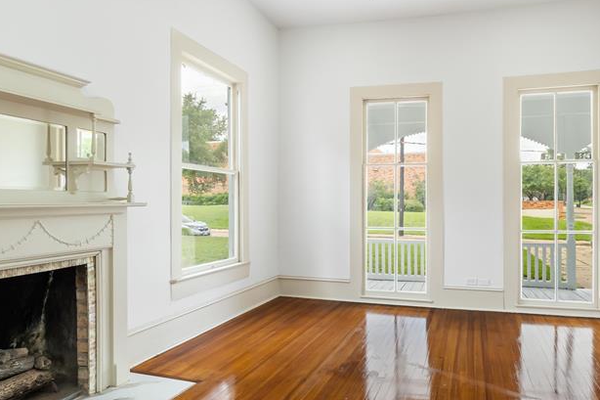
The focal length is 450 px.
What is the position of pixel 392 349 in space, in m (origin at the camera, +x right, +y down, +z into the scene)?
(0.74, 1.19, 3.50)

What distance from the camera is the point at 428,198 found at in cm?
491

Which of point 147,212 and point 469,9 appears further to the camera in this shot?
point 469,9

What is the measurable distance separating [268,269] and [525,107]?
339cm

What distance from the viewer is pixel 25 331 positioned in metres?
2.78

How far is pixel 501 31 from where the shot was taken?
4.68 meters

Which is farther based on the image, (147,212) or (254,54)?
(254,54)

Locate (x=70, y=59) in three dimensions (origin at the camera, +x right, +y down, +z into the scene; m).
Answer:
(-1.35, -0.84, 2.80)

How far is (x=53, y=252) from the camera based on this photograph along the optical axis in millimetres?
2555

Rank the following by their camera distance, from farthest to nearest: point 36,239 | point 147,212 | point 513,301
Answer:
point 513,301 > point 147,212 > point 36,239

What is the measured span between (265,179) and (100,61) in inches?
97.8

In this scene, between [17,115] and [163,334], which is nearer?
[17,115]

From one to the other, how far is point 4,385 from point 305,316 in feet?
8.62

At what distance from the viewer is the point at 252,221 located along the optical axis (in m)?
4.91

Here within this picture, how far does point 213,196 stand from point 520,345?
3.00 meters

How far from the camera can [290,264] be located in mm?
5488

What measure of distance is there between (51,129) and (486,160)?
3.96 meters

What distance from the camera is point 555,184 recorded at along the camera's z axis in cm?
455

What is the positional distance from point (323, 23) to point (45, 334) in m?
4.22

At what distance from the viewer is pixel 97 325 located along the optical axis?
2.83 m

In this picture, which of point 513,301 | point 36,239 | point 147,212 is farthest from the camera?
point 513,301

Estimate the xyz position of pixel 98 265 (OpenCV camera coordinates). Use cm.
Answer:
(-122, 40, 285)

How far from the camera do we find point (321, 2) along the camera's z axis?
4.75 meters
